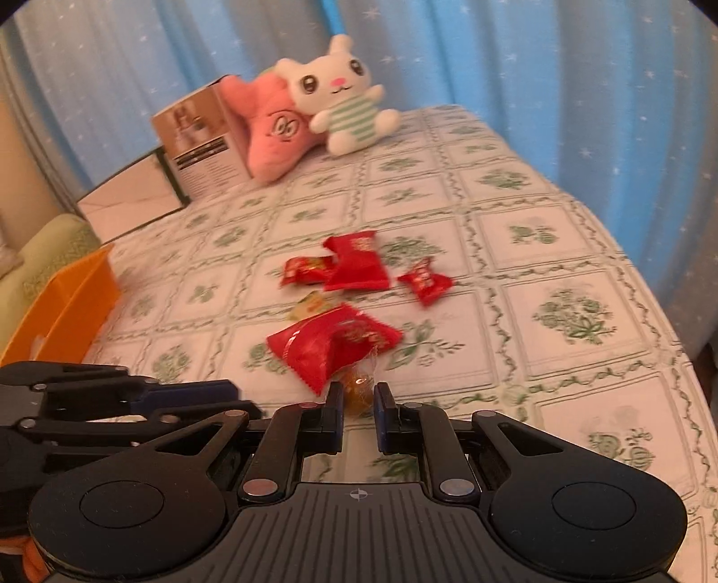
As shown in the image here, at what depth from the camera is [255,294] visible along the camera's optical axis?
0.917 ft

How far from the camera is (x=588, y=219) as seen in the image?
22.8 cm

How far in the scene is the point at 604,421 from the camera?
5.05 inches

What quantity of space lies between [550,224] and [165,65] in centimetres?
97.3

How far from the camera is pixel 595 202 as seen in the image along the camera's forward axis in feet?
1.940

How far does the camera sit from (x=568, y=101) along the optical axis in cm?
48.2

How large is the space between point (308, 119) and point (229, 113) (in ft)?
0.430

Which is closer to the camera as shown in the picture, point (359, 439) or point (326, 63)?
point (359, 439)

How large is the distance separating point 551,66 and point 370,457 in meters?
0.731

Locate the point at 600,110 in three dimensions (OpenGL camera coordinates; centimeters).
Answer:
(47.8, 39.4, -44.0)

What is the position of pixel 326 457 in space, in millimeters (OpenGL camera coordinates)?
(-16, -78, -165)

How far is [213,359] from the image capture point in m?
0.239

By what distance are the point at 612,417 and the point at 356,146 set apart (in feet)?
1.421

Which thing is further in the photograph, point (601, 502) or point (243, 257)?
point (243, 257)

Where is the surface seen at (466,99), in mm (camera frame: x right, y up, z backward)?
(223, 431, -564)

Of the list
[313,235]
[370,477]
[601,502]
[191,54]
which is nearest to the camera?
[601,502]

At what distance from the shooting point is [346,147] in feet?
1.388

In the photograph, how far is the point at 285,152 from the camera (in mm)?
443

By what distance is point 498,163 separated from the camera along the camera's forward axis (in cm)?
31.5

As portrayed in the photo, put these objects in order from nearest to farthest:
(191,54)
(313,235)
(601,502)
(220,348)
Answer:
(601,502) < (220,348) < (313,235) < (191,54)

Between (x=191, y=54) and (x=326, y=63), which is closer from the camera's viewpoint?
(x=326, y=63)

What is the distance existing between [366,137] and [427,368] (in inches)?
14.62

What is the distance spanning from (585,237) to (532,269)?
64mm
